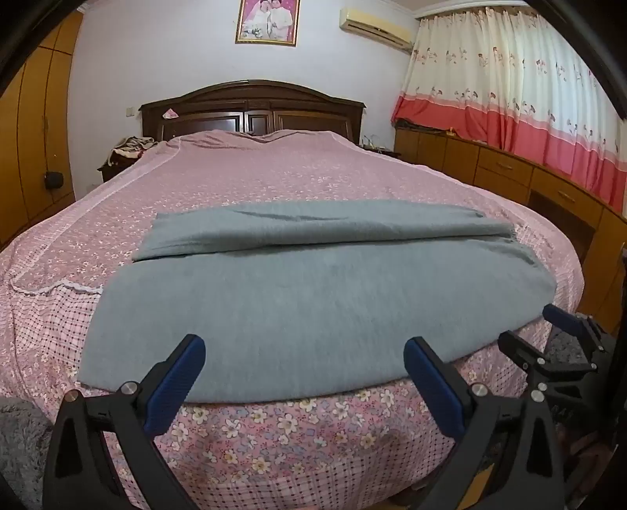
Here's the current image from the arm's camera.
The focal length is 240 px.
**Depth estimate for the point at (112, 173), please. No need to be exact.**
Depth: 5 feet.

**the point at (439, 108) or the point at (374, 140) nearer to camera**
Going with the point at (439, 108).

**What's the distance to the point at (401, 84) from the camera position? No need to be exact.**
The depth is 7 feet.

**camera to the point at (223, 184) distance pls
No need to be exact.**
Estimated at 2 feet.

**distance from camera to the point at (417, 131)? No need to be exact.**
Roughly 8 feet from the viewpoint.

